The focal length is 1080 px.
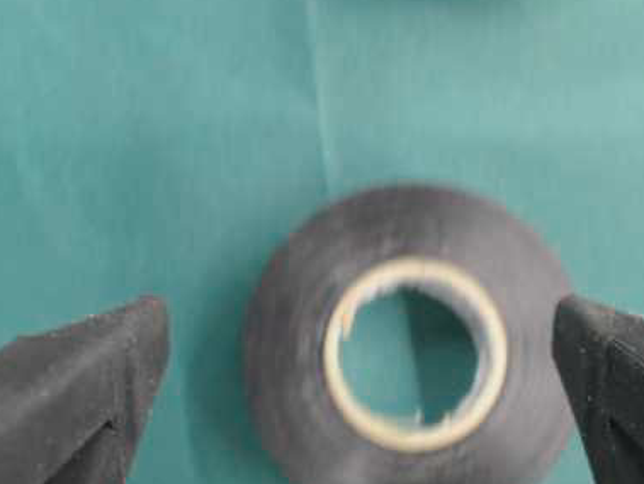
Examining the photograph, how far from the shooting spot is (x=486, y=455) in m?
0.21

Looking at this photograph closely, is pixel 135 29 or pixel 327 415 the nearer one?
pixel 327 415

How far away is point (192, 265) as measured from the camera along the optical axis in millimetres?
235

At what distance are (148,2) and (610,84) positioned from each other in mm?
105

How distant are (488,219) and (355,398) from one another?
4.8 centimetres

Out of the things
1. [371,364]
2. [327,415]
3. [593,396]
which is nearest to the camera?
[593,396]

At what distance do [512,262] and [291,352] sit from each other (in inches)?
1.89

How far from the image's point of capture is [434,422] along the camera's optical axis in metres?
0.23

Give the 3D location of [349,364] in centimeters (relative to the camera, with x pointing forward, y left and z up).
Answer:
(23.3, -0.6, -2.6)

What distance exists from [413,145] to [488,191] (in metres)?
0.02

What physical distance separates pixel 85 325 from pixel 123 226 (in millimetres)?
91

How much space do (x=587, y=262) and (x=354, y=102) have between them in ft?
0.20

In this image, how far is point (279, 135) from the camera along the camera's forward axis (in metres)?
0.24

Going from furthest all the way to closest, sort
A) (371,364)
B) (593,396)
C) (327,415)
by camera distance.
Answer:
1. (371,364)
2. (327,415)
3. (593,396)

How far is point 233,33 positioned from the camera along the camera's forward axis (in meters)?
0.24

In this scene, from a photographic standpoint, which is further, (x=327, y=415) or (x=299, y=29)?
(x=299, y=29)

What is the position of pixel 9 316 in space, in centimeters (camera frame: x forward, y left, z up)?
(23.1, 6.7, -1.6)

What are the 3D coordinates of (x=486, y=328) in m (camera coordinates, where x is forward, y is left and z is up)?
(0.216, -0.033, -0.017)

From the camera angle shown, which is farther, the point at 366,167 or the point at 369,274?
the point at 366,167

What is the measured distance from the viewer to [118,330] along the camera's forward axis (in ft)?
0.48

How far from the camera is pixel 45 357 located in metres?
0.13

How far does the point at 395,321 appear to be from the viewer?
0.23m

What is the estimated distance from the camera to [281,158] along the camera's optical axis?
0.24 metres
